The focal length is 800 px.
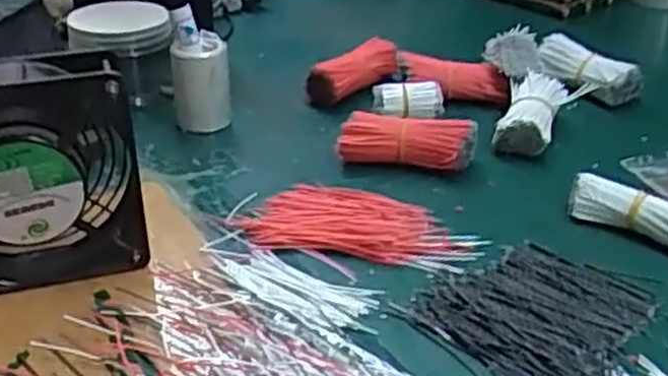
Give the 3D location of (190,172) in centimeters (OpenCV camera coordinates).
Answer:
(-10.1, -1.1, 56.2)

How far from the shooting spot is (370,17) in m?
1.01

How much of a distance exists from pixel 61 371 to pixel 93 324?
3.3 cm

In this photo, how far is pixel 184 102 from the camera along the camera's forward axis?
594 millimetres

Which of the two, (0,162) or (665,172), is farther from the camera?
(665,172)

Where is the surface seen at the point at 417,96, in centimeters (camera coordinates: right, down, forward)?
(6.3, -6.9, 60.6)

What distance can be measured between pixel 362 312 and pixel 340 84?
10.37 inches

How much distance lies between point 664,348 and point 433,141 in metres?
0.21

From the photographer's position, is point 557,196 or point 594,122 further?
point 594,122

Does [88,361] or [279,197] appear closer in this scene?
[88,361]

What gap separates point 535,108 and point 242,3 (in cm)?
40.4

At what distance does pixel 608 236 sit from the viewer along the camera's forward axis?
1.613ft

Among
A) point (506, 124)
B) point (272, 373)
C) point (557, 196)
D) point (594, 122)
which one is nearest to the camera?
point (272, 373)

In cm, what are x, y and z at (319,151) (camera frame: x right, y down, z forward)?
(-1.1, -2.6, 58.3)

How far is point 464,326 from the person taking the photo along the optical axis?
0.41 metres

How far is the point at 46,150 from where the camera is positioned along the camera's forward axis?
40.8 cm

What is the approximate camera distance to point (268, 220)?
0.50 meters

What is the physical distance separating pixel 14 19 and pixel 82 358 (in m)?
0.31

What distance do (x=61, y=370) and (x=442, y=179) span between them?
0.29 m

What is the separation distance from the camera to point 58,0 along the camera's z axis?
0.83m

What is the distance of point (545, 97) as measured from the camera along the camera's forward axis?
59.1cm

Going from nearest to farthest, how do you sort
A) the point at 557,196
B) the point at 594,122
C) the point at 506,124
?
the point at 557,196 < the point at 506,124 < the point at 594,122

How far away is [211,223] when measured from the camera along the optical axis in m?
0.50
